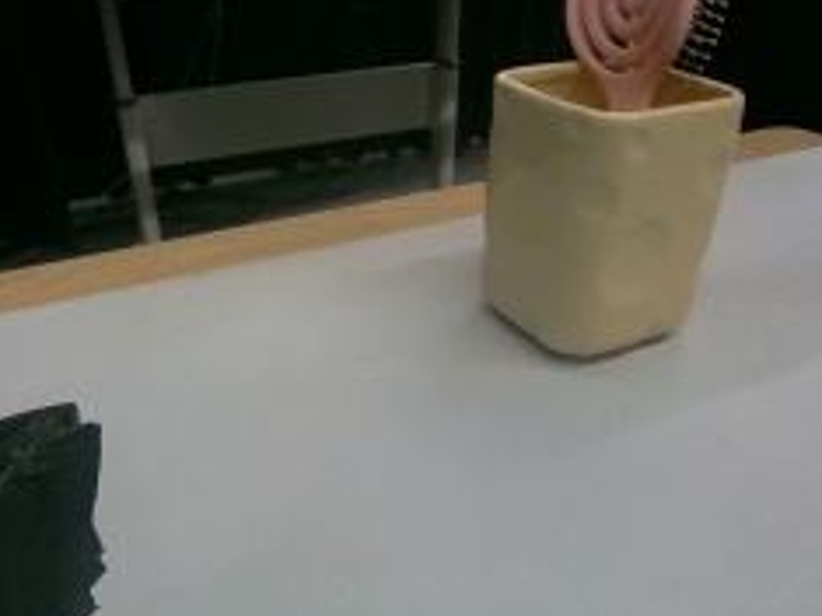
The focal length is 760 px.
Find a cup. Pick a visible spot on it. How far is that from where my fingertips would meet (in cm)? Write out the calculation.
Where the fingertips would meet: at (460, 460), depth ≈ 11.4 cm
Cup: at (606, 201), depth ≈ 29.7 cm
Forward = object depth - fingertip depth = 29.7 - 11.4 = 18.3 cm
Right of the fingertips ≈ 7.3 cm
Down from the fingertips ≈ -8.9 cm
Straight-line distance = √(forward² + right² + down²) = √(18.3² + 7.3² + (-8.9)²) = 21.6 cm
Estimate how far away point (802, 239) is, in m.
0.46
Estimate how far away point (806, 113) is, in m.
1.14
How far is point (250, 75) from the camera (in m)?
1.87
